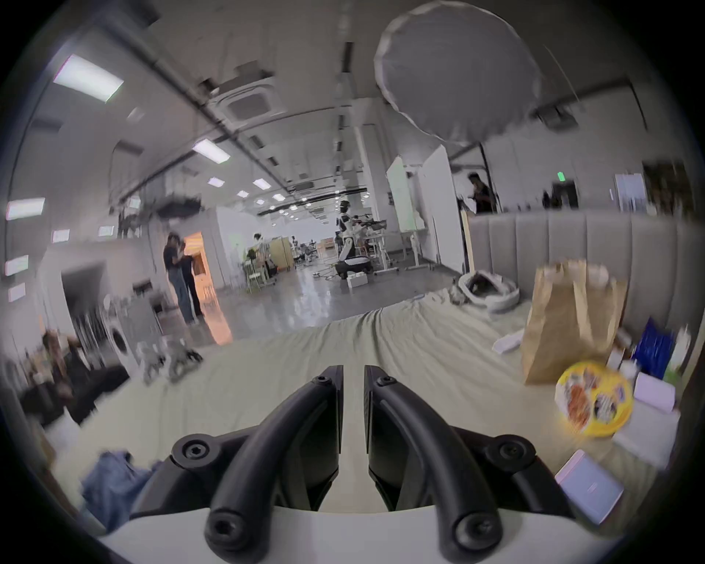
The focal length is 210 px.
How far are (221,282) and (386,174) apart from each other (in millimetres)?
6334

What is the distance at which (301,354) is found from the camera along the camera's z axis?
715 mm

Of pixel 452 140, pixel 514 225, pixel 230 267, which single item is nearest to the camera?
pixel 514 225

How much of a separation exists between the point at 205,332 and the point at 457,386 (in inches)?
143.16

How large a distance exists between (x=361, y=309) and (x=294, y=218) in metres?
5.52

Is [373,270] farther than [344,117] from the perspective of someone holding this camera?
No

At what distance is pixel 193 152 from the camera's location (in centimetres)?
322.9

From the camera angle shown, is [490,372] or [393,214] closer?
[490,372]

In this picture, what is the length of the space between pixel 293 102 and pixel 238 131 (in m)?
1.71

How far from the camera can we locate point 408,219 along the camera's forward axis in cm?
379.6

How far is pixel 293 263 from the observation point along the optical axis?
6705 mm

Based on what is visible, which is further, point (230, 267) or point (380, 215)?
point (230, 267)

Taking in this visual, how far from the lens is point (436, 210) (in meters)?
3.02

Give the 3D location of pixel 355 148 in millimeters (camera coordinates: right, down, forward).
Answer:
(102, -4546, 6170)

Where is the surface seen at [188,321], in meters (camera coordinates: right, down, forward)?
(-3.066, 0.727, 3.087)

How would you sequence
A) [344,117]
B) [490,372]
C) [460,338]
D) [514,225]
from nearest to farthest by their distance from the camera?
1. [490,372]
2. [460,338]
3. [514,225]
4. [344,117]

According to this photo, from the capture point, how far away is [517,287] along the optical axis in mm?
681

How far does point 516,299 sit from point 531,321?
1.261 ft

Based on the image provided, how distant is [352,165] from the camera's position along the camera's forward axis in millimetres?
6596

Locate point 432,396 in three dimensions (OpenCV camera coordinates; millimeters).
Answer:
(176, 253, 398)

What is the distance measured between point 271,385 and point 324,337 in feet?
0.99

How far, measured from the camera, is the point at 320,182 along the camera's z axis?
22.608 ft

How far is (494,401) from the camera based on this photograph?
0.32 m
